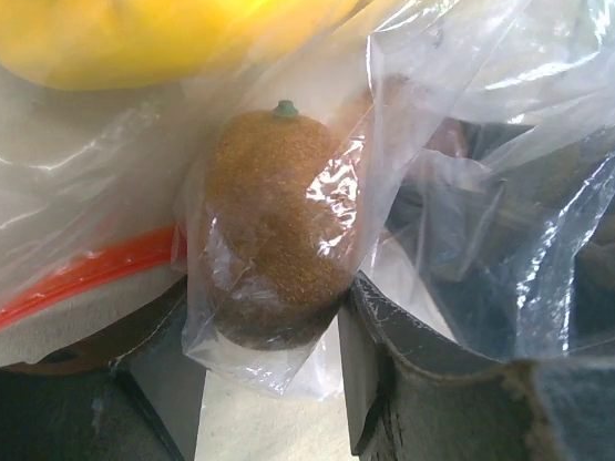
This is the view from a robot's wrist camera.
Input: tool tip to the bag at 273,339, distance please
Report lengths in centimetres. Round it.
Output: about 4 cm
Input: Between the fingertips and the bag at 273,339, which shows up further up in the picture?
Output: the fingertips
